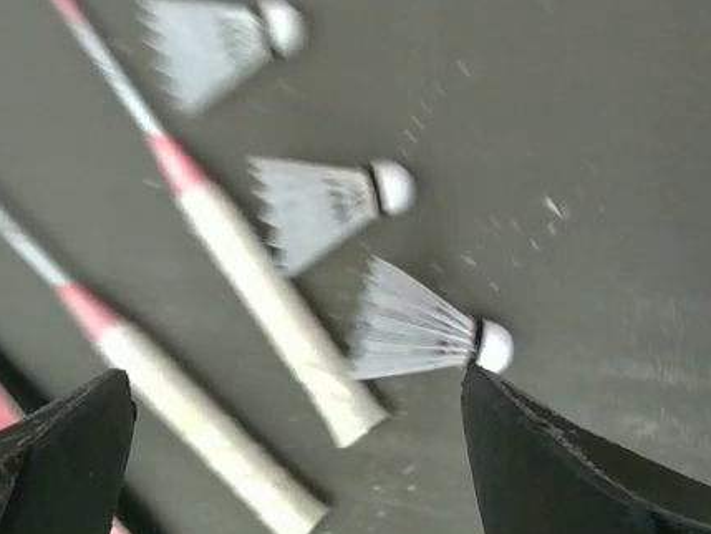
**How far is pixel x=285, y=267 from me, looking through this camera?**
Estimated at 35.6 cm.

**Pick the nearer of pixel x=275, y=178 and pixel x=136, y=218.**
Pixel x=275, y=178 is the nearer one.

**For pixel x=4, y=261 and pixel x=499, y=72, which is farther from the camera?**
Looks like pixel x=4, y=261.

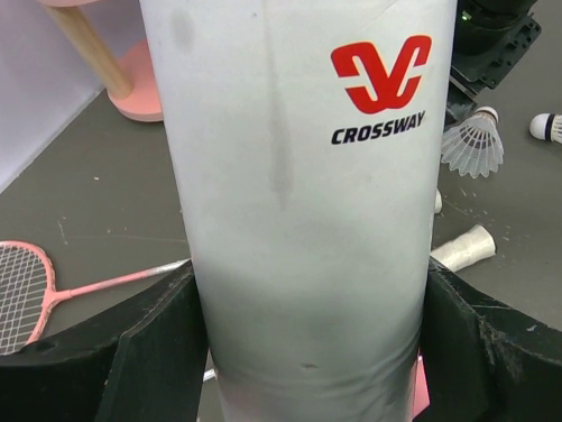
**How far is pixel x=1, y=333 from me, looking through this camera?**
Estimated at 47.2 cm.

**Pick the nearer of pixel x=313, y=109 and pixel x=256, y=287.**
Pixel x=313, y=109 is the nearer one.

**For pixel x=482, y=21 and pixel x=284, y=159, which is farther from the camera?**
Looks like pixel x=482, y=21.

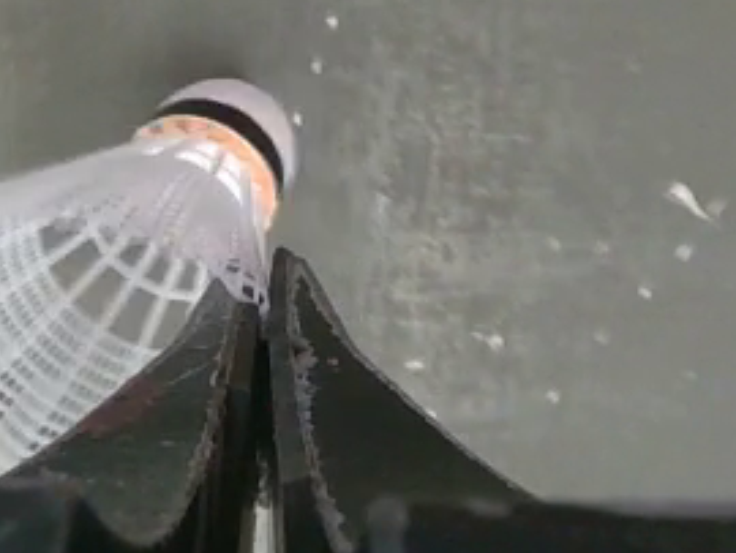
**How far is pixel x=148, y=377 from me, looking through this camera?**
Estimated at 10.2 cm.

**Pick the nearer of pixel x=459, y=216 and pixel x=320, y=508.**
Pixel x=320, y=508 is the nearer one.

